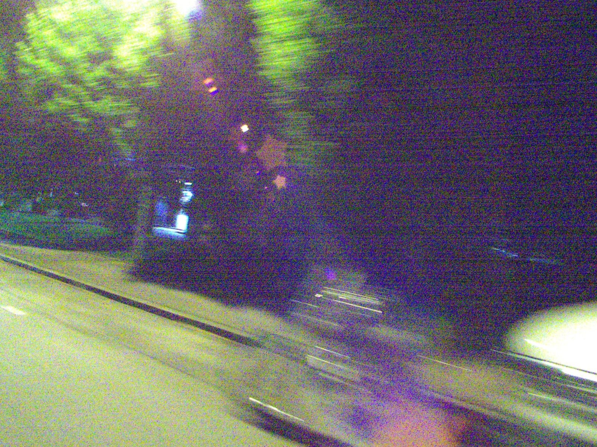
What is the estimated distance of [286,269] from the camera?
10.6 metres

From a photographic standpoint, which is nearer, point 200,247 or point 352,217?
point 352,217

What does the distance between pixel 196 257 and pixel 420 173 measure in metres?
7.45

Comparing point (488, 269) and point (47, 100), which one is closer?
point (47, 100)

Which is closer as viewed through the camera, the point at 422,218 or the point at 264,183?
the point at 422,218

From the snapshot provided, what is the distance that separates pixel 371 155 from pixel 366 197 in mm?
875

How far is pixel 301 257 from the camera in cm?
1365

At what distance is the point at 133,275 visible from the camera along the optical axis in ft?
27.3

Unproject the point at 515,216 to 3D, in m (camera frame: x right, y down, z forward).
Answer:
(3.90, -0.11, 6.74)

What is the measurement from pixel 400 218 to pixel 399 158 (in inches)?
45.4

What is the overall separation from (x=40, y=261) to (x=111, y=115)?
4.70 m

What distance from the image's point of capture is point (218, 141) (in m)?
9.06

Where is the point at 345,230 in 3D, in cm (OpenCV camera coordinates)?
(102, 14, 797)

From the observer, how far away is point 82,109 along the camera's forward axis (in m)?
10.8

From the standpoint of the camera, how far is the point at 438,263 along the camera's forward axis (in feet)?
65.7

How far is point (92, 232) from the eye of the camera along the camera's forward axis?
15.5 m

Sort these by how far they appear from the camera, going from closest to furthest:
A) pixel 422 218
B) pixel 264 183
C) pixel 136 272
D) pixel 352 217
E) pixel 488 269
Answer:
pixel 422 218 < pixel 352 217 < pixel 136 272 < pixel 264 183 < pixel 488 269

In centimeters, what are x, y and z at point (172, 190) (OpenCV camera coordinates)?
(-325, -81, 946)

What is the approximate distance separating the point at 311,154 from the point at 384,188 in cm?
149

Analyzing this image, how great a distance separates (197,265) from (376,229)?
5.31 metres

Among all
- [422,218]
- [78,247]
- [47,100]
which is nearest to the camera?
[422,218]

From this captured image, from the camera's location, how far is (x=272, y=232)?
861 inches

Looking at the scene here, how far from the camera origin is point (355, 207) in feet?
22.9
